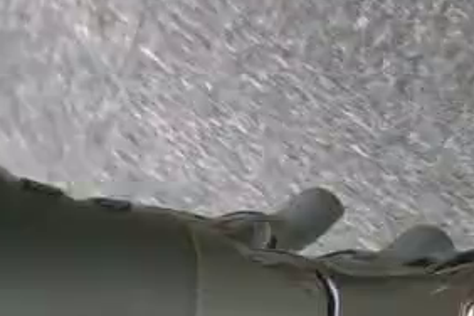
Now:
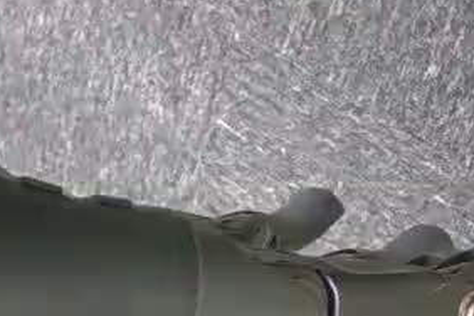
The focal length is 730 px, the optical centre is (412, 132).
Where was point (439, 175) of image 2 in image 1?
[359, 126]
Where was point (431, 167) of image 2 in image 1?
[351, 117]
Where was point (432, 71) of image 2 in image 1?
[362, 23]
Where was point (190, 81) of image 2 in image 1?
[120, 7]
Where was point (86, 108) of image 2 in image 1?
[9, 23]
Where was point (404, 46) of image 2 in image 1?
out of view
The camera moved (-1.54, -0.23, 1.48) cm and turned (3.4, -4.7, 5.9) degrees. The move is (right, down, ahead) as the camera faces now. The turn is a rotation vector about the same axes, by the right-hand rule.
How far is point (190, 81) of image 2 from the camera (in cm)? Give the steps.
Same point in image 1: (120, 7)
Lens distortion: small
Without the rotation = (120, 7) rotated by (-3.4, 4.7, -5.9) degrees = (181, 81)
Disparity in x = 181 − 190 = -9 px, too small to triangulate
Depth ≈ 72.8 cm
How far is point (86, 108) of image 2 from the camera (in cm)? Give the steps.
Same point in image 1: (9, 23)
Lens distortion: small
Without the rotation = (9, 23) rotated by (-3.4, 4.7, -5.9) degrees = (79, 107)
Disparity in x = 79 − 86 = -7 px, too small to triangulate
Depth ≈ 80.1 cm
